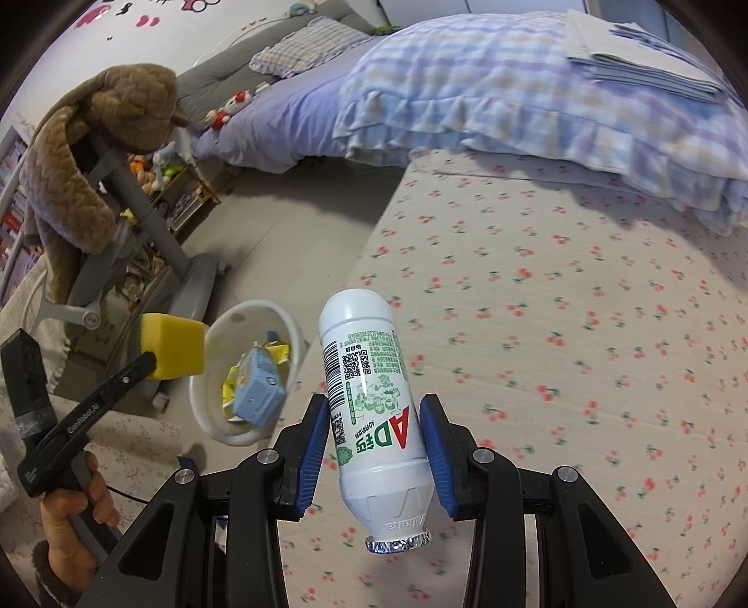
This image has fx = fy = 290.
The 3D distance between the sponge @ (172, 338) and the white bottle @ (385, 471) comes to 0.23 m.
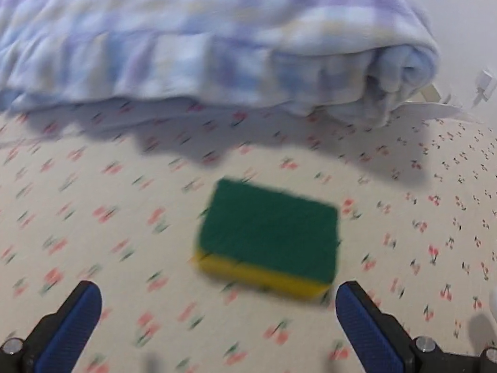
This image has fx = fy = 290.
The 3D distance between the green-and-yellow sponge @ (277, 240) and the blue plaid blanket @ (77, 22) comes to 0.25 m.
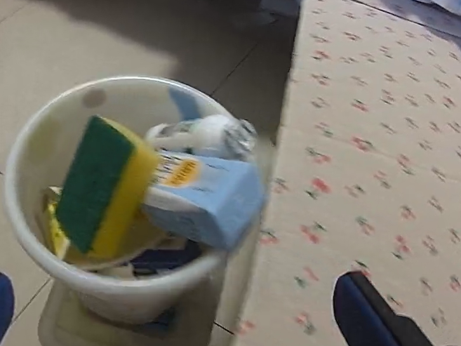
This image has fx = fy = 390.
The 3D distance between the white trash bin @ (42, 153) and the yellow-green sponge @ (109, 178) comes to 0.09 m.
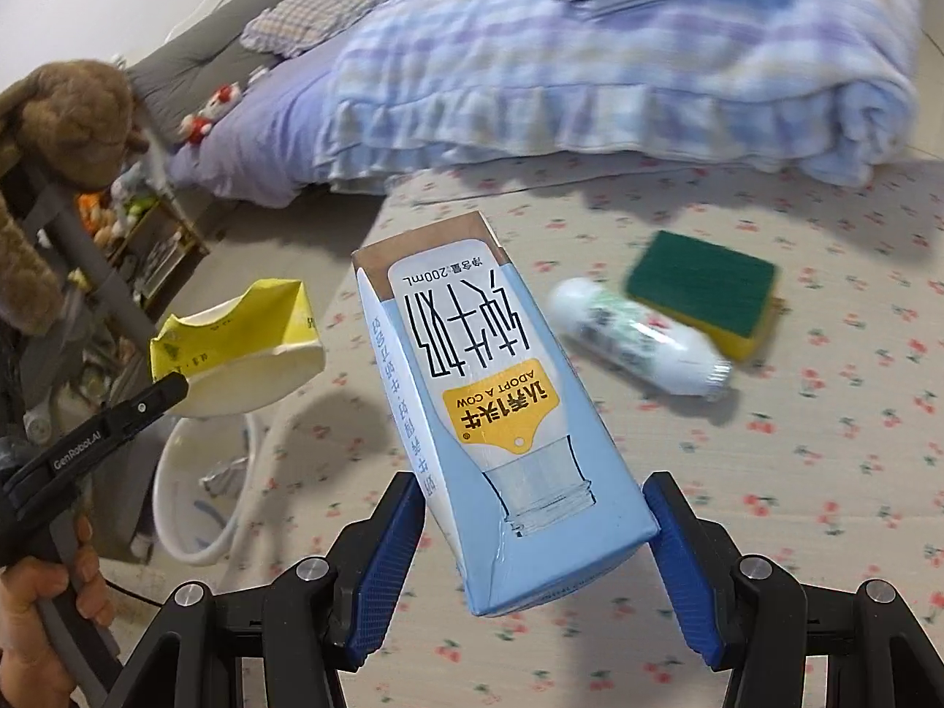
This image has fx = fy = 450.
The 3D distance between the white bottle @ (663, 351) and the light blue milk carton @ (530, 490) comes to 0.15 m.
